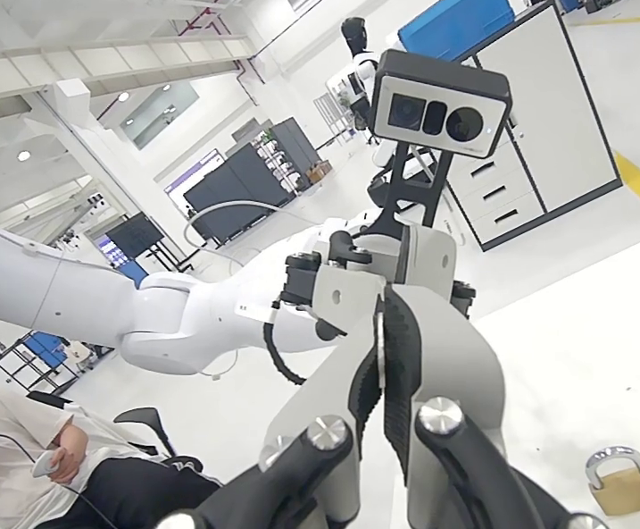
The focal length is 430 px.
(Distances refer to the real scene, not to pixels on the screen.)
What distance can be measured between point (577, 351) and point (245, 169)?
5501mm

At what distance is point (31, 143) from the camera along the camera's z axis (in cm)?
620.4

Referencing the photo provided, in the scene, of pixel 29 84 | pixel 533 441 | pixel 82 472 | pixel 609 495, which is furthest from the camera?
pixel 29 84

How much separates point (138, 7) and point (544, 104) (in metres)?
5.896

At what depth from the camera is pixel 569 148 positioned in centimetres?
202.2

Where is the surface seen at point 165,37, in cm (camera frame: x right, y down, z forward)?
(-220.0, -332.8, 662.3)

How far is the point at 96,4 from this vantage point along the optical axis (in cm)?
548.3

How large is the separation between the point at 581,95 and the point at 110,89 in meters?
5.934

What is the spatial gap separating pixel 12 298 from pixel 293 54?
23.039ft

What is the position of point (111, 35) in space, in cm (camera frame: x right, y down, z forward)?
(-281.4, -314.4, 624.0)

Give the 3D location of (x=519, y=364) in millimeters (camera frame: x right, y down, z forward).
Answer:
(222, 104, 439)

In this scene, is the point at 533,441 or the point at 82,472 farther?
the point at 82,472

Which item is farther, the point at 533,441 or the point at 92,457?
the point at 92,457

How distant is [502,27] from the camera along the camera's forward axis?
6.116 ft

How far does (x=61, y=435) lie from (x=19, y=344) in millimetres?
5051

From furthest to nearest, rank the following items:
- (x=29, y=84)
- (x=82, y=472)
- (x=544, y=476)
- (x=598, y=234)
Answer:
1. (x=29, y=84)
2. (x=598, y=234)
3. (x=82, y=472)
4. (x=544, y=476)

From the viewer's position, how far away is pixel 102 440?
1411 mm

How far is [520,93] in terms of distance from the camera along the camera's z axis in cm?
197.0

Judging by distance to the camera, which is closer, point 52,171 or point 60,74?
point 60,74

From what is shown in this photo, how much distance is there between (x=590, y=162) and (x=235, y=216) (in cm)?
458.0

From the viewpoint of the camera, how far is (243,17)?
6.861 meters

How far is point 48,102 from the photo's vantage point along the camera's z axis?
216.01 inches

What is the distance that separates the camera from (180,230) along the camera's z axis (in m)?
5.957
